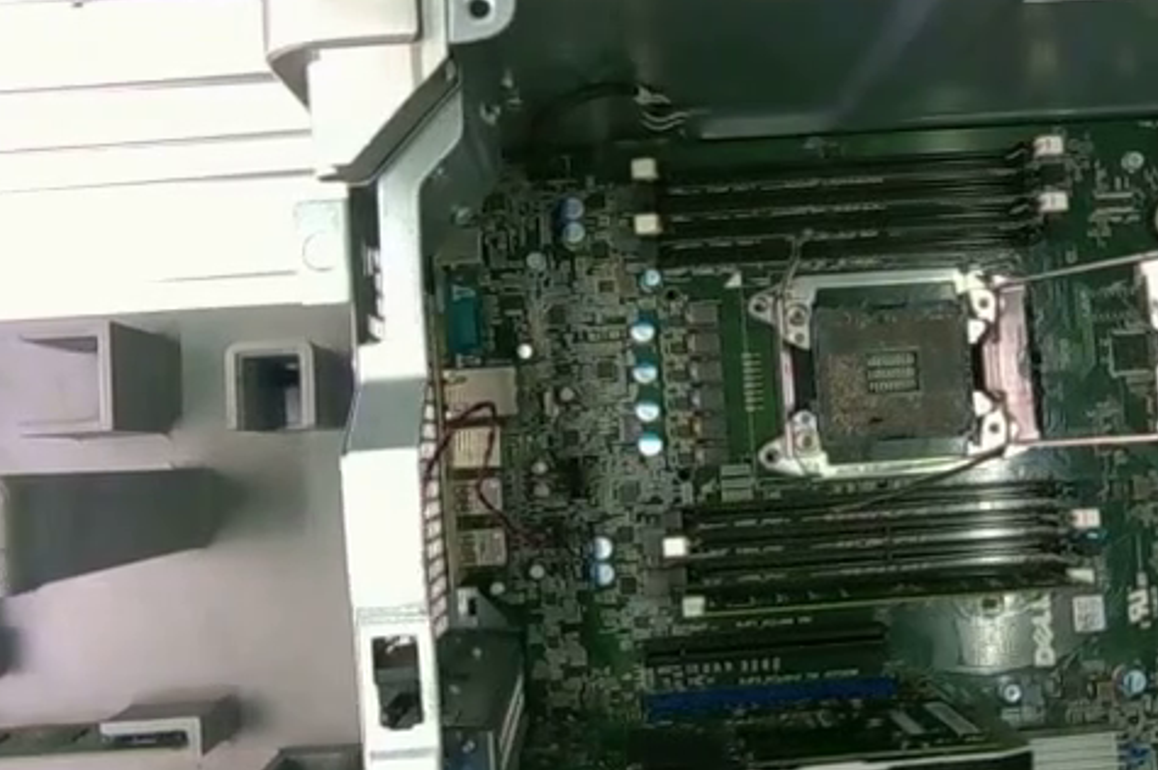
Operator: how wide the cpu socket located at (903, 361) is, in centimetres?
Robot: 9.1 cm.
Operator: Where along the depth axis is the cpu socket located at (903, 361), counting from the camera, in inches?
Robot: 14.1 in.
